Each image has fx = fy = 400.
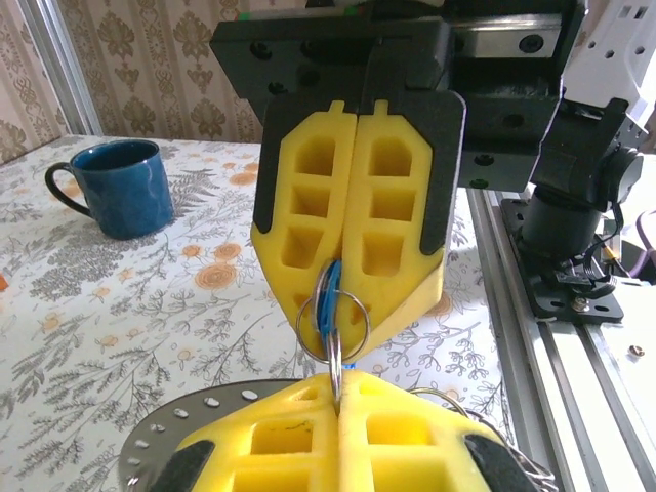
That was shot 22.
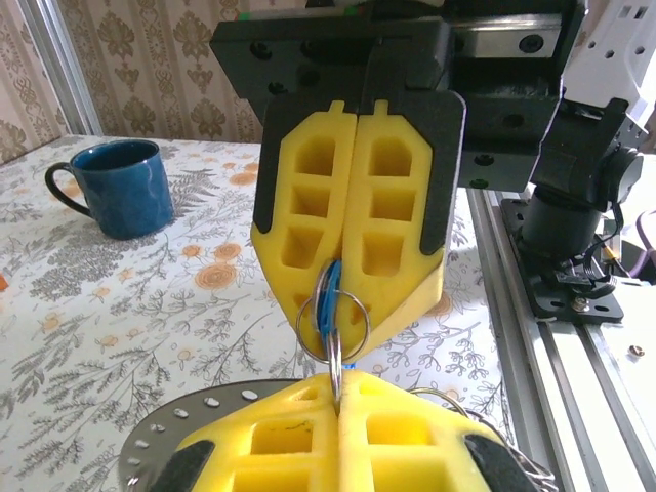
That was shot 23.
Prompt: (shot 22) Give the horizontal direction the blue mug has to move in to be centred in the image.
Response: Right.

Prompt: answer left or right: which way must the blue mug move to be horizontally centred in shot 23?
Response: Right.

